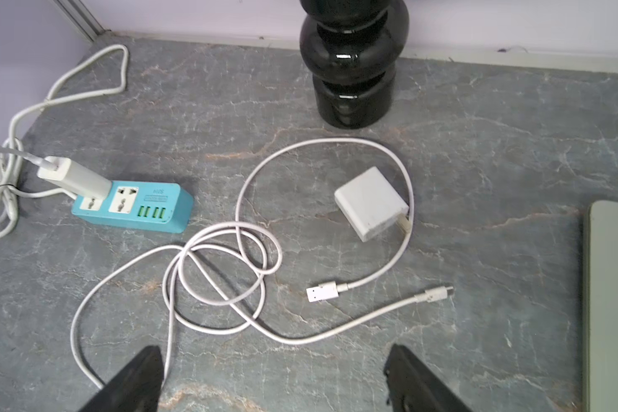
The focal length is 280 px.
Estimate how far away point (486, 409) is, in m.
0.208
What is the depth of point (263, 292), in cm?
28.2
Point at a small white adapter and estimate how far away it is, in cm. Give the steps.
Position in the image: (371, 204)
Opposite edges: (354, 178), (387, 227)
Size in pixels = √((387 − 354)² + (227 − 178)²) = 59 px
Physical size ≈ 5.3 cm
Distance from the camera = focal length × physical size ÷ size in pixels = 280 × 5.3 ÷ 59 = 25.2 cm
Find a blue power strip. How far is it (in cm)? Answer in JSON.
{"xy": [148, 206], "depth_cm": 33.3}
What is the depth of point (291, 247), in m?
0.296
